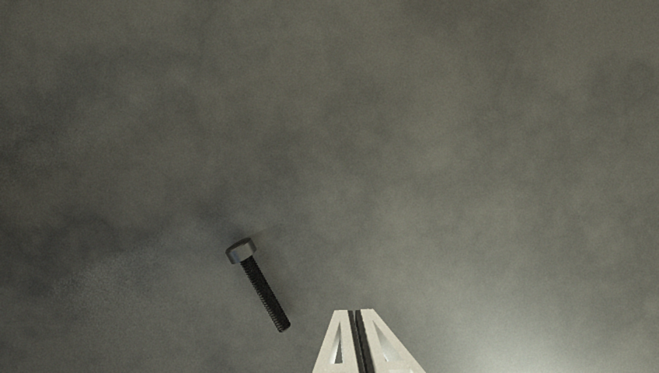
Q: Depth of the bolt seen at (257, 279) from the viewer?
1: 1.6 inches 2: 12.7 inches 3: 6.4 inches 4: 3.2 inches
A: 3
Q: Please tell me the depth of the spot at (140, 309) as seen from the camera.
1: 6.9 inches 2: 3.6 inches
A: 1
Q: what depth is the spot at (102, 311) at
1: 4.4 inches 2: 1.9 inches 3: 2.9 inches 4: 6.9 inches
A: 4
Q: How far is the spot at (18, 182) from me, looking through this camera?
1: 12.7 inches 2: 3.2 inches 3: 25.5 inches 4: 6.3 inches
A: 4
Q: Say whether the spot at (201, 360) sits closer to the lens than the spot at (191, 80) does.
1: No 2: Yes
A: 1
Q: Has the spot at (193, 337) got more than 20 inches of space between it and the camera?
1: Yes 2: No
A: 2
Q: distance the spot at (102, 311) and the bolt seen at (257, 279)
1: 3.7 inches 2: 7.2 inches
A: 1
